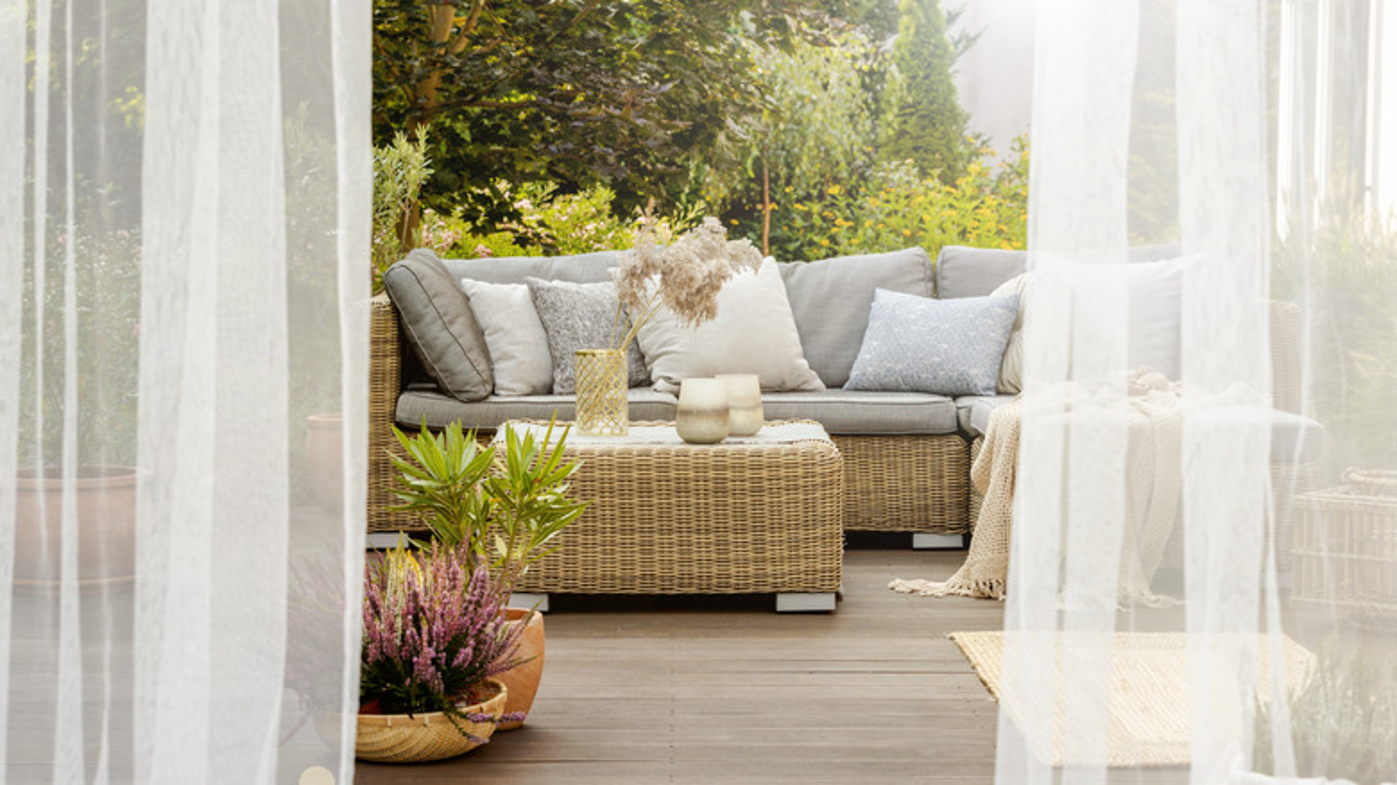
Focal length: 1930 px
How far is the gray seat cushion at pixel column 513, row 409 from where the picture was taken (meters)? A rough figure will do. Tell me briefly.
Roughly 4.9 meters from the viewpoint.
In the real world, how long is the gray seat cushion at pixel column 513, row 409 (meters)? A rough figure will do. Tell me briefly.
I'd put the gray seat cushion at pixel column 513, row 409 at 0.7 meters.
